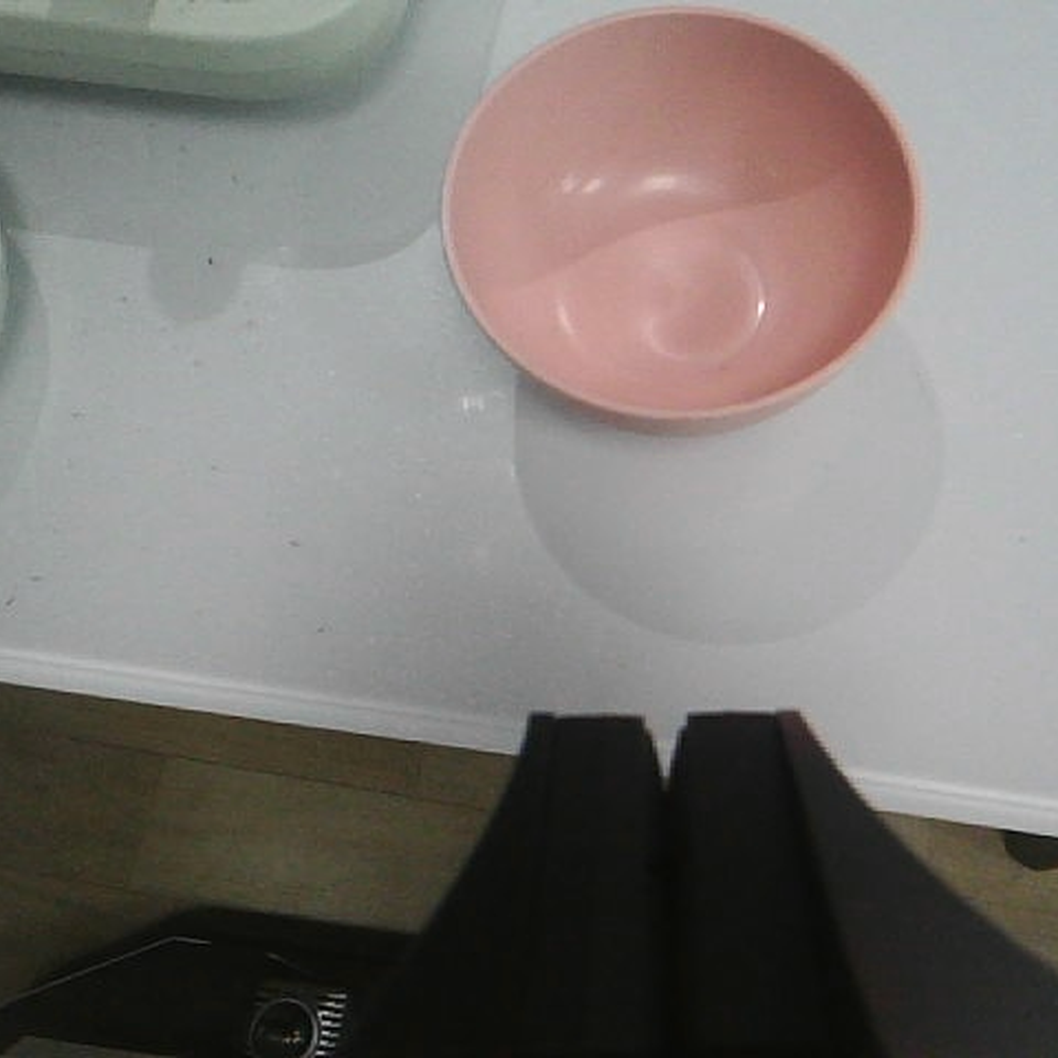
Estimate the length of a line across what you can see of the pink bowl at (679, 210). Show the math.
Actual size ≈ 12.7 cm
Edges: (539, 376), (818, 49)
Size in pixels = √((818 − 539)² + (376 − 49)²) = 430 px
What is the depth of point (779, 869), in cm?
8.7
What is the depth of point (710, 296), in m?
0.35
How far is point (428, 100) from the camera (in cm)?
38.9
